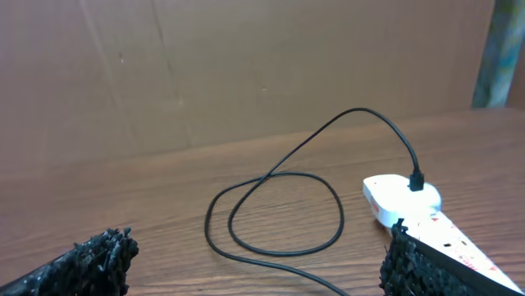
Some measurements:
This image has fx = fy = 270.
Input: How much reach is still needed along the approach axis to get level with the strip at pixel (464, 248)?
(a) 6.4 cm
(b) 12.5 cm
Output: (b)
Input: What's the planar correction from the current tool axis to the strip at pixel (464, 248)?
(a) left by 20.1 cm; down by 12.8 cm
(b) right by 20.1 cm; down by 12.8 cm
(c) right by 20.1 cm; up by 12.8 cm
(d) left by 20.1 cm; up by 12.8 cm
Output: (b)
